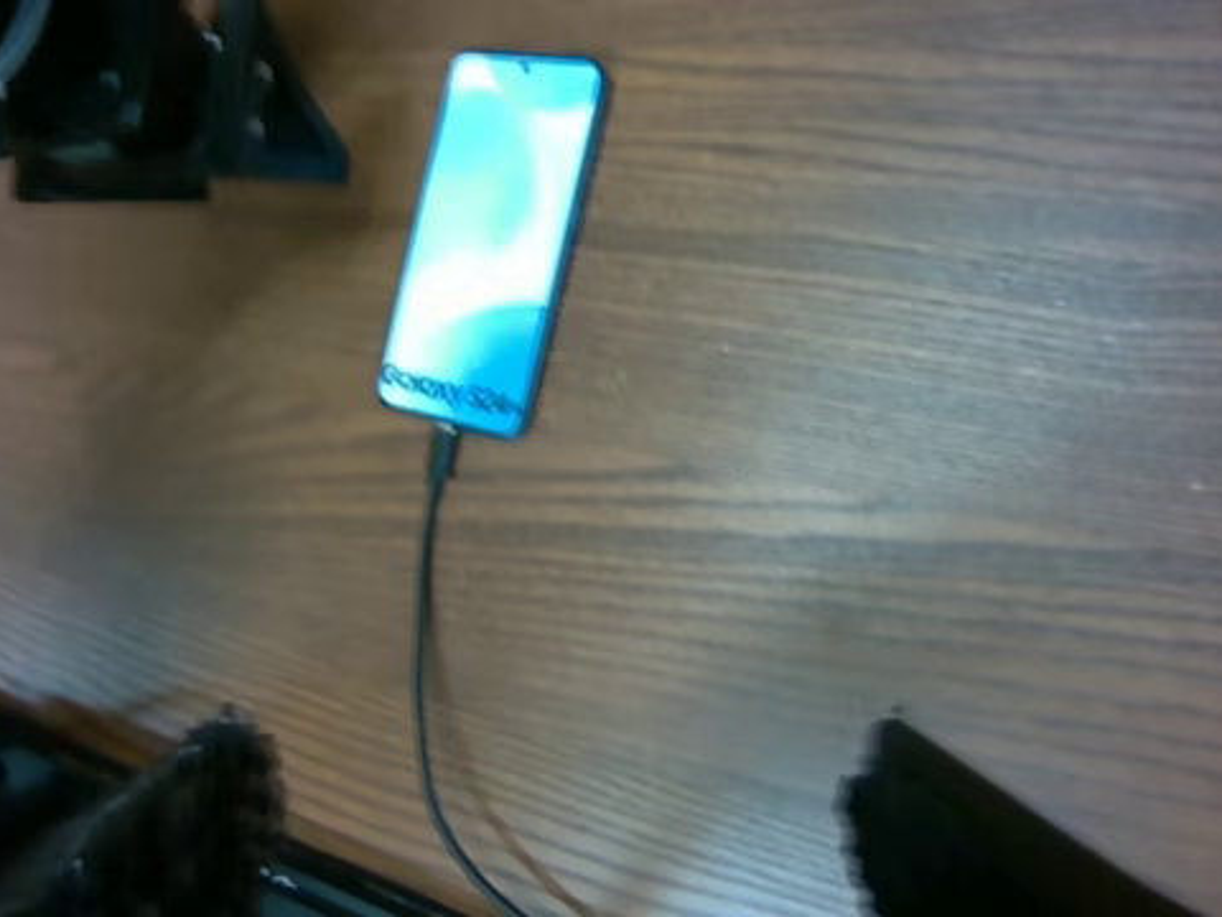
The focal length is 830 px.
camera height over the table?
12.3 in
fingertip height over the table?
8.9 in
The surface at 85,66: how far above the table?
5.2 in
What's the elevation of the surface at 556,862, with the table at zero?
0.0 in
